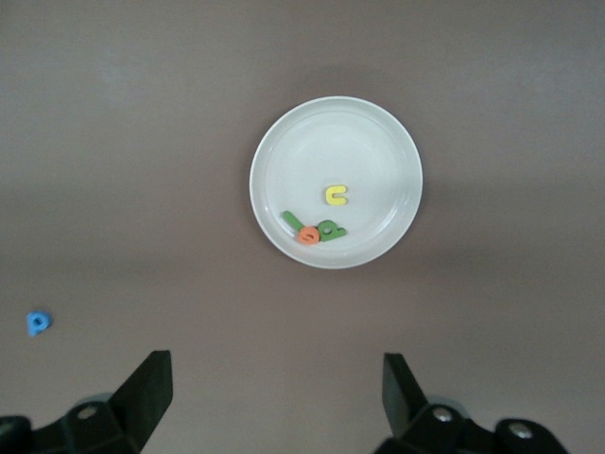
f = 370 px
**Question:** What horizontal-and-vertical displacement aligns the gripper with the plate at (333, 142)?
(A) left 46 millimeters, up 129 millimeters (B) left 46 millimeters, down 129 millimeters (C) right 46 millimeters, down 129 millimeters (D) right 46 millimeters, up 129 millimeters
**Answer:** D

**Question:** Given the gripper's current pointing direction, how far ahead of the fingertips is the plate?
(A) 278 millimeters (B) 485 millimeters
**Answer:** A

